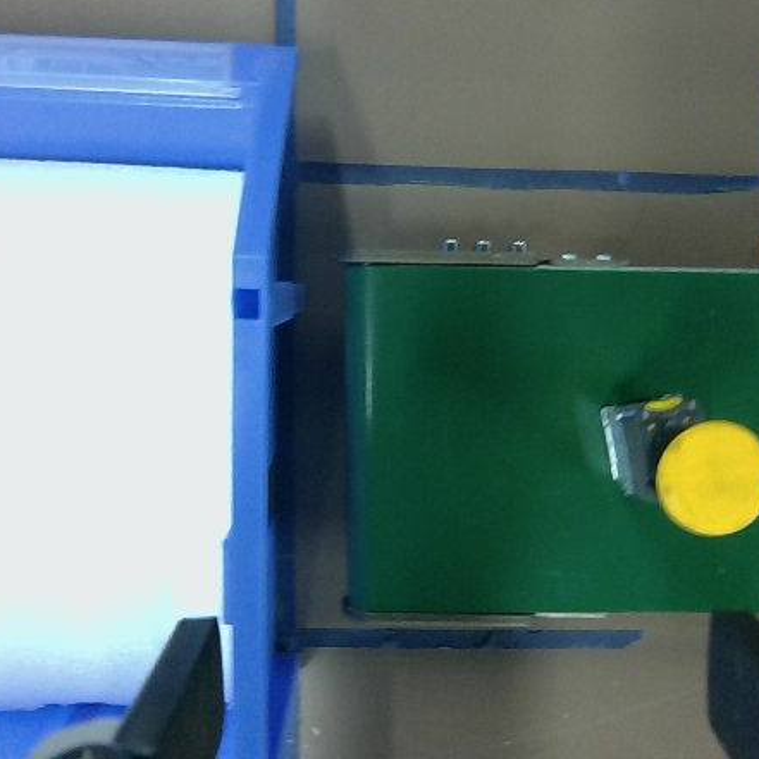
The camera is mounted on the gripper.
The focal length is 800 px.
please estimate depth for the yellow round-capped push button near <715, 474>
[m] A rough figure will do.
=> Around 0.28 m
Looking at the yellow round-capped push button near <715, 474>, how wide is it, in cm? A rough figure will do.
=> Around 4 cm
